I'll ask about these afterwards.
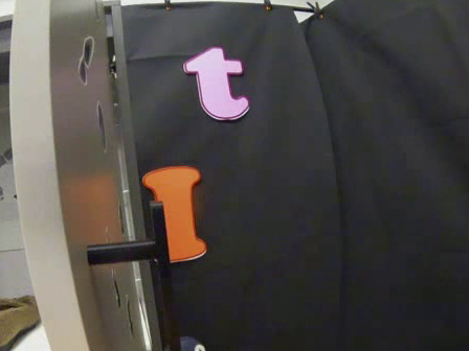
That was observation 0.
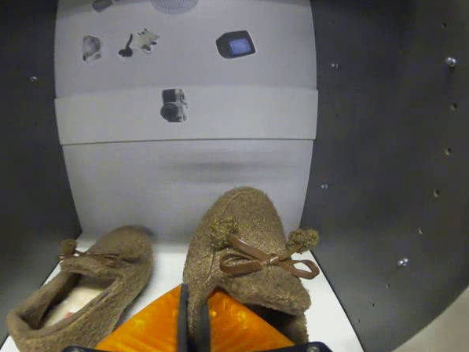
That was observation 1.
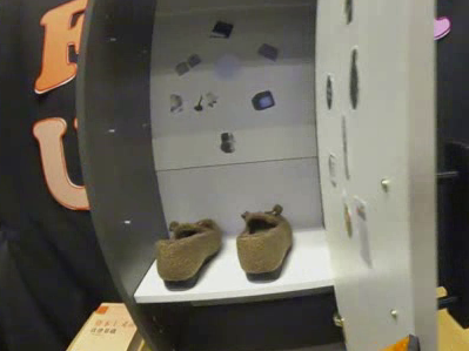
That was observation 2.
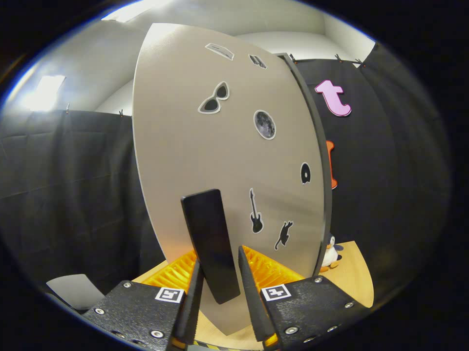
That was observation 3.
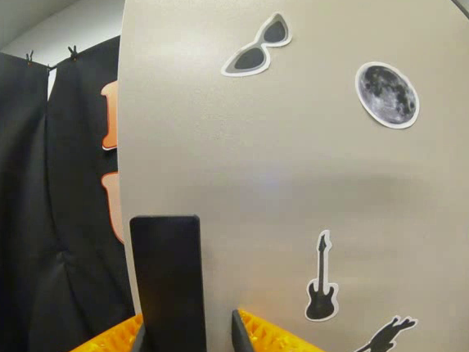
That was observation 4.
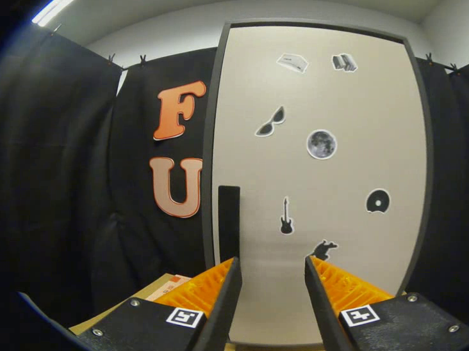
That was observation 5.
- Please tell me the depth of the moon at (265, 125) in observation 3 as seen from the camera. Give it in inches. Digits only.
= 7.4
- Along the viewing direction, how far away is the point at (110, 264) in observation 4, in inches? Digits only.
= 32.2
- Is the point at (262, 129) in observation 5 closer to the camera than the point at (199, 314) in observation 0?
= Yep
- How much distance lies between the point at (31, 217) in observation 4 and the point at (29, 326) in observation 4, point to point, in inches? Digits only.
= 19.3
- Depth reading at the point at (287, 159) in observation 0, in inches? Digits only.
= 40.2
